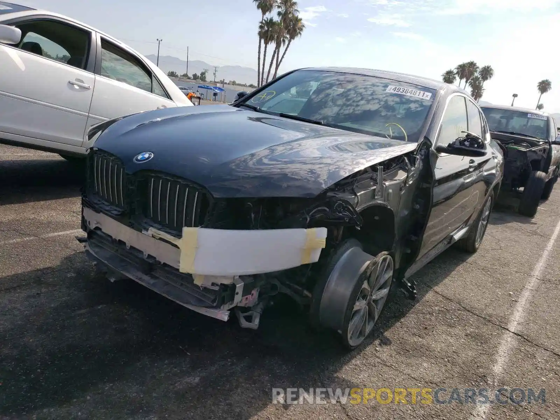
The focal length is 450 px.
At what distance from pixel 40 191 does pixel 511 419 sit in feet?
16.8

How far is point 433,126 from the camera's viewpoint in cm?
338

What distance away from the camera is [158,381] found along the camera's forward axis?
234cm

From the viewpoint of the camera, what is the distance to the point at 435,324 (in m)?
3.53

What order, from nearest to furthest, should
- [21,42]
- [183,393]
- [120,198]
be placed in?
[183,393], [120,198], [21,42]

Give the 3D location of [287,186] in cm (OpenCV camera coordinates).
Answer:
(4, -12, 224)

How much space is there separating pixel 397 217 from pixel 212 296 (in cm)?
133

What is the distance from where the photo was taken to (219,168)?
2.32 meters

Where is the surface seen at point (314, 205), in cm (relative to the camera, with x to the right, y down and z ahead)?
(18, -2, 234)

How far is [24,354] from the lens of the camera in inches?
93.9

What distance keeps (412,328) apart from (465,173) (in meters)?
1.48

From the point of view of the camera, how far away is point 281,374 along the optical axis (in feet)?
8.41

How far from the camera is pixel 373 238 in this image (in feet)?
9.69

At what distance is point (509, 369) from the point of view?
10.0 ft

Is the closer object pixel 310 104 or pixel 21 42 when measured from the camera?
pixel 310 104

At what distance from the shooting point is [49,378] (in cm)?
223

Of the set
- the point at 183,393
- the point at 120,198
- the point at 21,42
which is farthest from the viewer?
the point at 21,42

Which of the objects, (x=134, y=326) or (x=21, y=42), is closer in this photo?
(x=134, y=326)

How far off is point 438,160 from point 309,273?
58.2 inches

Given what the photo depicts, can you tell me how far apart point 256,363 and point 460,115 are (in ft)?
9.72

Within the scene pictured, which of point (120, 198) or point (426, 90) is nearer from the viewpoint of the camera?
point (120, 198)

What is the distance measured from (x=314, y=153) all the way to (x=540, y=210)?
28.6ft

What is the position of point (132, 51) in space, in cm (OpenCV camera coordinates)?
(-183, -196, 559)
